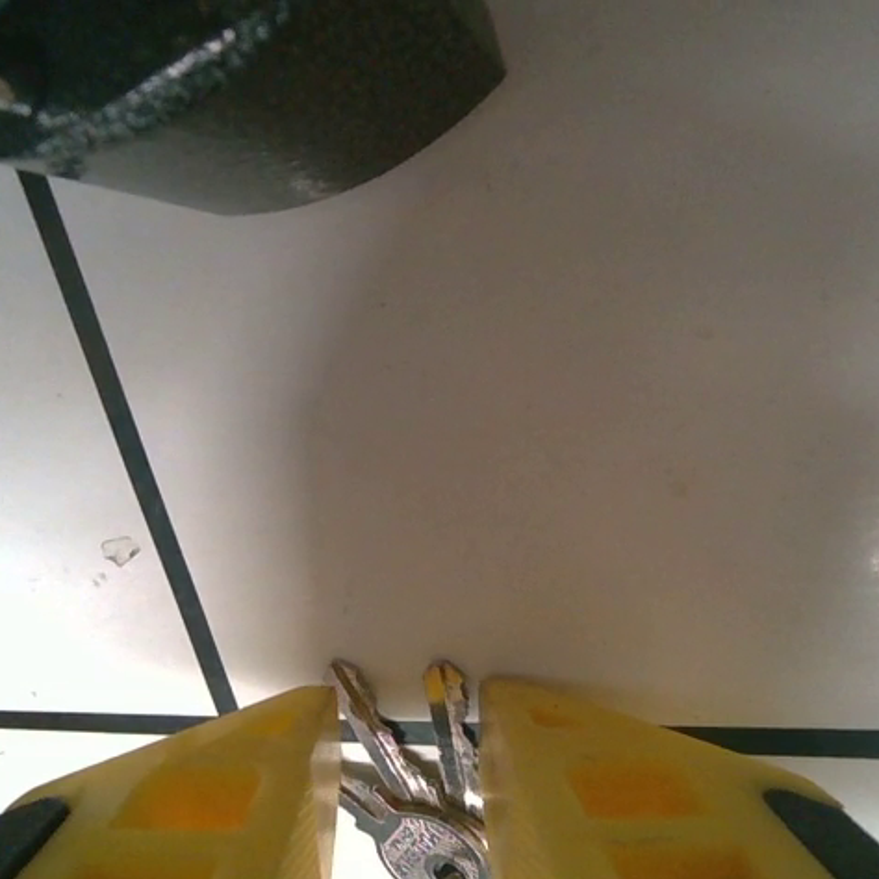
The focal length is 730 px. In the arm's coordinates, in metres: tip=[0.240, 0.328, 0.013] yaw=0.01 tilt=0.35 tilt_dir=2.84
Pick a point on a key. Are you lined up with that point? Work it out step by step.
Key: at (416, 835)
Going straight down, the gripper lands at: (412, 710)
Gap right in the image ≈ 0.000 m
Gap up in the image ≈ -0.022 m
Image right, in the arm's axes = (cos(yaw), sin(yaw)) = (cos(0.01), sin(0.01)) = (1.000, 0.010)
Image up, in the arm's axes = (-sin(yaw), cos(yaw)) = (-0.010, 1.000)
Move = gap right · image right + gap up · image up = 0.000 · (1.000, 0.010) + (-0.022) · (-0.010, 1.000) = (0.000, -0.022) m
Target = tip + move = (0.240, 0.328) + (0.000, -0.022) = (0.240, 0.306) m
Length of the move = √(0.000² + (-0.022)²) = 0.022 m
Lined up (within 0.02 m)? 0.022 ≥ 0.02, so no
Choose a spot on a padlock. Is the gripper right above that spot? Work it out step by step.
Padlock: at (243, 84)
Going straight down, the gripper lands at: (412, 710)
Gap right in the image ≈ -0.001 m
Gap up in the image ≈ 0.071 m
Image right, in the arm's axes = (cos(yaw), sin(yaw)) = (cos(0.01), sin(0.01)) = (1.000, 0.010)
Image up, in the arm's axes = (-sin(yaw), cos(yaw)) = (-0.010, 1.000)
Move = gap right · image right + gap up · image up = -0.001 · (1.000, 0.010) + 0.071 · (-0.010, 1.000) = (-0.002, 0.071) m
Target = tip + move = (0.240, 0.328) + (-0.002, 0.071) = (0.238, 0.399) m
Length of the move = √((-0.002)² + 0.071²) = 0.071 m
Lined up (within 0.02 m)? 0.071 ≥ 0.02, so no
